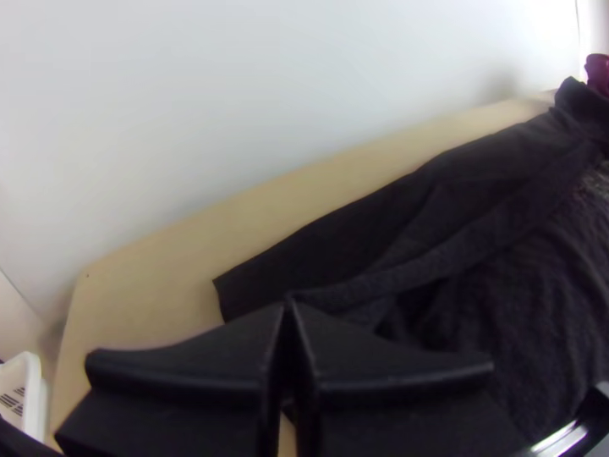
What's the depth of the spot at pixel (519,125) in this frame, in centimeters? Roughly 30.6 cm from the viewpoint.
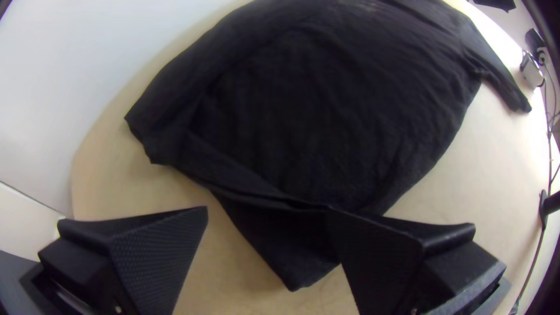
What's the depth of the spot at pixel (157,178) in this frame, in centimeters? Roughly 21.4 cm from the viewpoint.
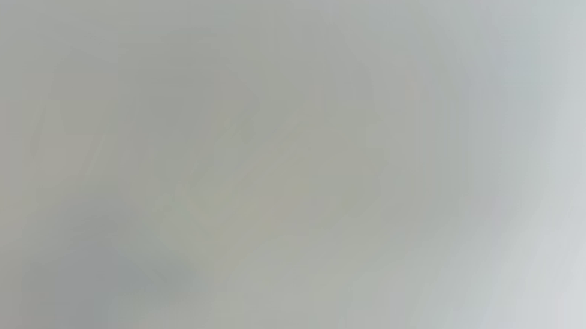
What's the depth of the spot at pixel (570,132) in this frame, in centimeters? Roughly 50.4 cm from the viewpoint.
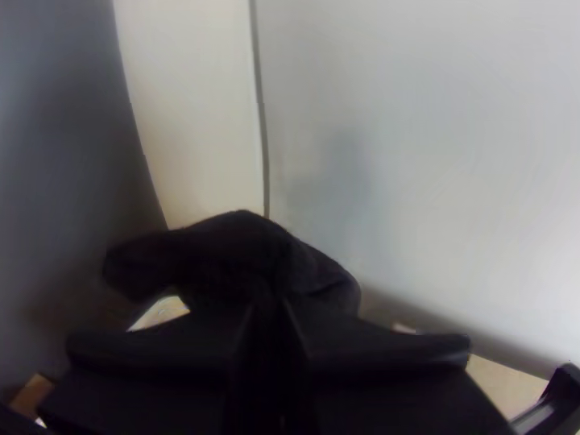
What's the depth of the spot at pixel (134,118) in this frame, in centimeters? Roughly 79.1 cm from the viewpoint.
